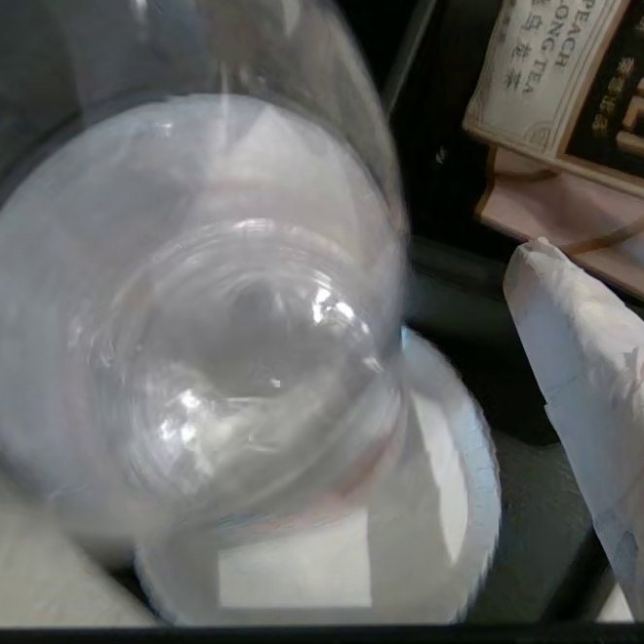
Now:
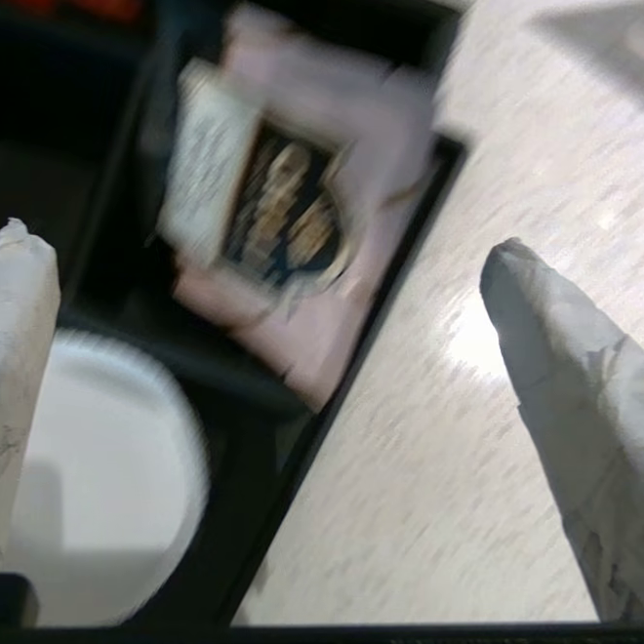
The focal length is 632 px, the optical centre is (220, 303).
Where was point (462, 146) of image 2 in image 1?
out of view
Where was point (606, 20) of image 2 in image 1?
out of view
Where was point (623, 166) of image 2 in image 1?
out of view
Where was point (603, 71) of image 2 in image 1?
out of view
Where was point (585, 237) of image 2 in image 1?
out of view
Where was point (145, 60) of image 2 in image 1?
out of view
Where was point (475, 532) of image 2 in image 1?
out of view
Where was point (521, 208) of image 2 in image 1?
out of view
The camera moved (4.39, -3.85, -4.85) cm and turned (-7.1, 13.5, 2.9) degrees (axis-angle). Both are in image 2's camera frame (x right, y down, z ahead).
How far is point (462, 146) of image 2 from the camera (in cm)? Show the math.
Same point in image 1: out of view, so can't triangulate
Estimated depth ≈ 25.6 cm
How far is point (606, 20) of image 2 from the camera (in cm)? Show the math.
Same point in image 1: out of view, so can't triangulate
Estimated depth ≈ 26.4 cm
